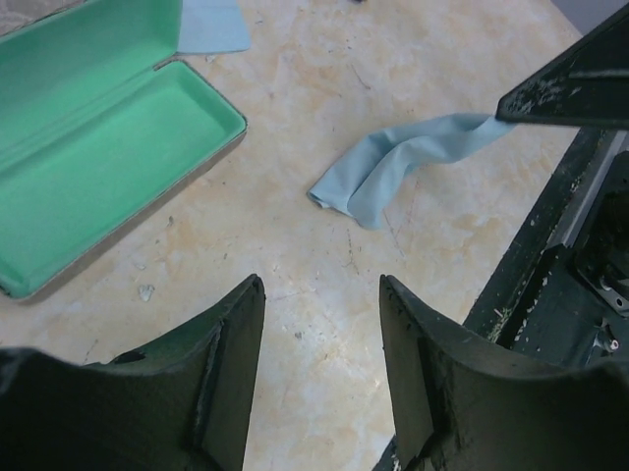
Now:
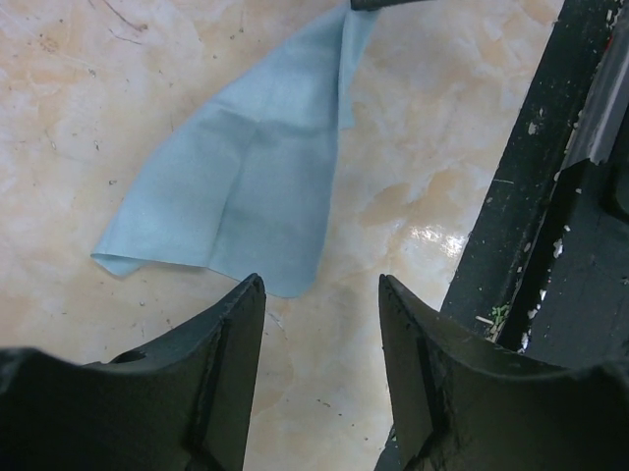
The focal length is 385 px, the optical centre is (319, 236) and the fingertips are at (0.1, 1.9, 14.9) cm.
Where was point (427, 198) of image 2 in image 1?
[485, 228]
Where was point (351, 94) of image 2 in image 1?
[457, 162]
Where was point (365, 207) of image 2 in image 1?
[455, 218]
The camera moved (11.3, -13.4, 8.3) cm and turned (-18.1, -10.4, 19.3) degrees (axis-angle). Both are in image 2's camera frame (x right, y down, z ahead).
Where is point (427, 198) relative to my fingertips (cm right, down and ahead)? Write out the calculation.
Same point in image 1: (485, 228)
Lens distortion: small
Without the rotation = (485, 228) rotated by (18.1, 10.4, -19.3) degrees = (557, 14)
Disparity in y = 14 - 198 = -184 px
Pixels from centre = 14 - 236 = -222 px
Depth = (focal length · move down - pixels from centre · move ahead) / disparity = (385 · (-13.4) - (-222) · 8.3) / (-184) = (-5159 - (-1842.6)) / (-184) = -3316.4 / (-184) = 18.0 cm
Right of the camera = (x - centre x) · depth / focal length = (427 - 319) · 18.0 / 385 = 5.0 cm
Down from the camera = (y - centre y) · depth / focal length = (198 - 236) · 18.0 / 385 = -1.8 cm
Offset = (right, down, depth) - fingertips = (5.0, -1.8, 18.0) - (0.1, 1.9, 14.9) = (4.9, -3.7, 3.1) cm
If I closed now, would that point be between the fingertips? no
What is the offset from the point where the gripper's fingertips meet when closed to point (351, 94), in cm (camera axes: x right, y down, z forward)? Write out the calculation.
Same point in image 1: (457, 162)
Lens distortion: small
Without the rotation = (457, 162) rotated by (18.1, 10.4, -19.3) degrees = (505, -58)
Disparity in x = 505 - 351 = 154 px
Pixels from centre = 505 - 319 = 186 px
Depth = (focal length · move right - pixels from centre · move ahead) / disparity = (385 · 11.3 - 186 · 8.3) / 154 = (4350.5 - 1543.8) / 154 = 2806.7 / 154 = 18.2 cm
Right of the camera = (x - centre x) · depth / focal length = (351 - 319) · 18.2 / 385 = 1.5 cm
Down from the camera = (y - centre y) · depth / focal length = (94 - 236) · 18.2 / 385 = -6.7 cm
Offset = (right, down, depth) - fingertips = (1.5, -6.7, 18.2) - (0.1, 1.9, 14.9) = (1.4, -8.6, 3.3) cm
If I closed now, would that point be between the fingertips? no
